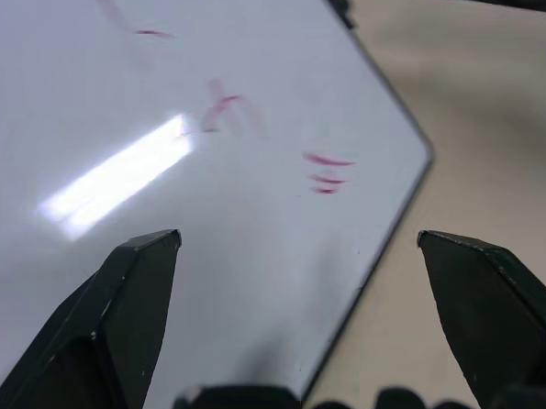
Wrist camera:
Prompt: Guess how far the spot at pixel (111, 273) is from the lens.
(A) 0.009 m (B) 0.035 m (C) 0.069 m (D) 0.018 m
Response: C

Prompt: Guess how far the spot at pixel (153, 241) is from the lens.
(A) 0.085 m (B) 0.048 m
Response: A

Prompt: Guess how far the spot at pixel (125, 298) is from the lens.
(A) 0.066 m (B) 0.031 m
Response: A

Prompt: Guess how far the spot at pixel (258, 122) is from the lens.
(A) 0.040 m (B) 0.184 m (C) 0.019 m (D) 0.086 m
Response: B

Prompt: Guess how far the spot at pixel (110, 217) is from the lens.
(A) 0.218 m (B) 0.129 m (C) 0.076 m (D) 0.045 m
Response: B

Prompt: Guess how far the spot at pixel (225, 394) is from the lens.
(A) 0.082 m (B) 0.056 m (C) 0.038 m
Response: B

